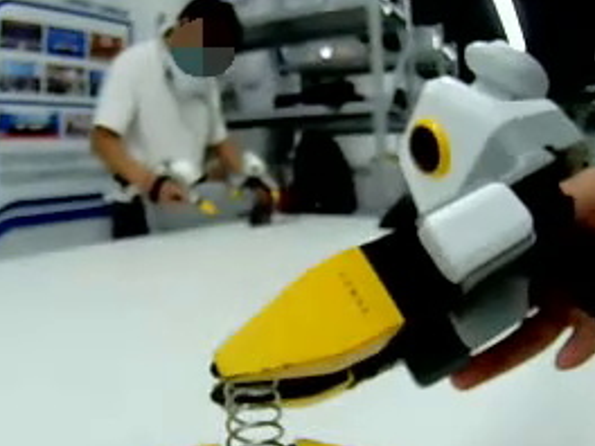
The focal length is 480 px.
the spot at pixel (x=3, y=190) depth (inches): 80
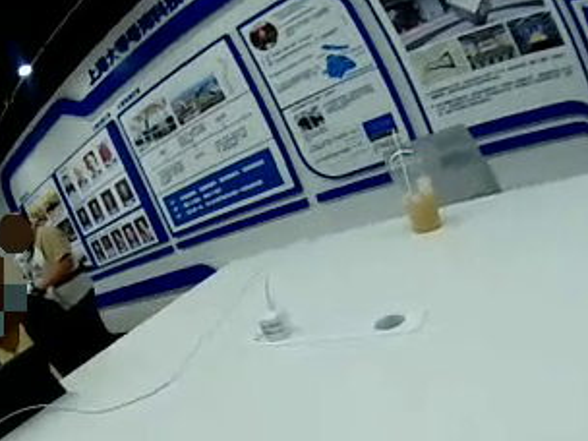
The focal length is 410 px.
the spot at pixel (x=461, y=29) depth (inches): 70
